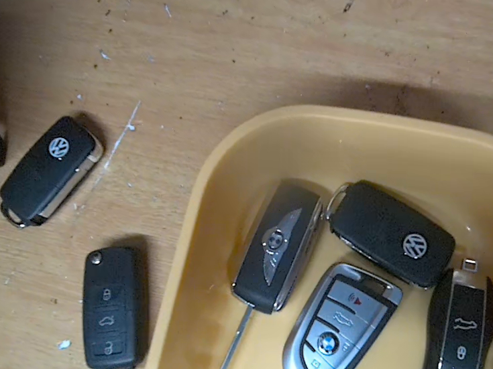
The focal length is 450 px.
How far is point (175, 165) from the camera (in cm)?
28.1
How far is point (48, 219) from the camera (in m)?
0.28
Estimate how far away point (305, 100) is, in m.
0.28
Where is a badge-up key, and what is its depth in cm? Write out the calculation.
Position in the image: (277, 252)
Endpoints: (236, 276), (287, 299)
Size in the image = sqrt((287 - 236)^2 + (299 - 276)^2) = 56 px
True size: about 3.0 cm
Distance from the camera = focal length * true size / size in the image = 450 * 3.0 / 56 = 24.1 cm
